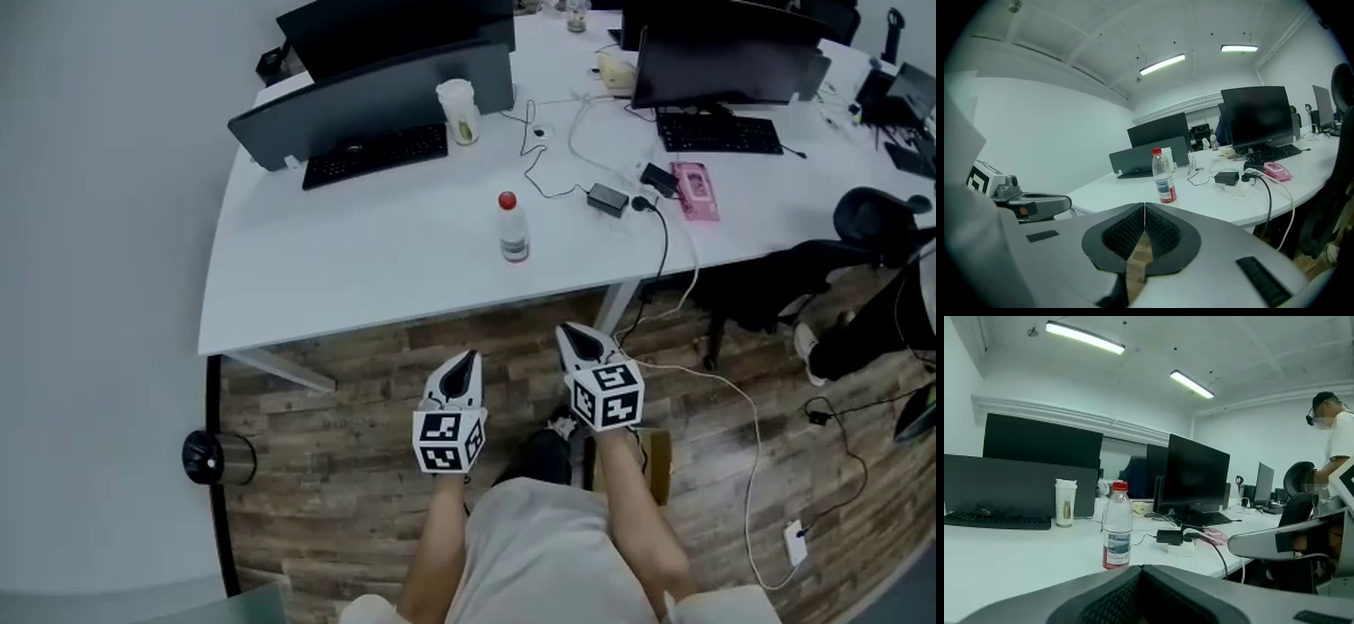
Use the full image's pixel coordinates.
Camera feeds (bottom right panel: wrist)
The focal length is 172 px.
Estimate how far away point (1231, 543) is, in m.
0.179
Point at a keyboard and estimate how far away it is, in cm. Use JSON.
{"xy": [995, 522], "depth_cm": 52.2}
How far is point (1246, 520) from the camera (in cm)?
109.7
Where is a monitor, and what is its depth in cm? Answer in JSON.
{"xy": [1040, 439], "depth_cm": 77.2}
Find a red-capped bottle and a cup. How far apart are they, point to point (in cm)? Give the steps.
Red-capped bottle: pixel (1116, 530), depth ≈ 34.2 cm
Cup: pixel (1065, 503), depth ≈ 64.2 cm
Offset across the image ≈ 23.8 cm
Depth offset = 64.2 - 34.2 = 30.0 cm
Distance = √(offset across the image² + depth offset²) = √(23.8² + 30.0²) = 38.3 cm
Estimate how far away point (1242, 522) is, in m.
1.024
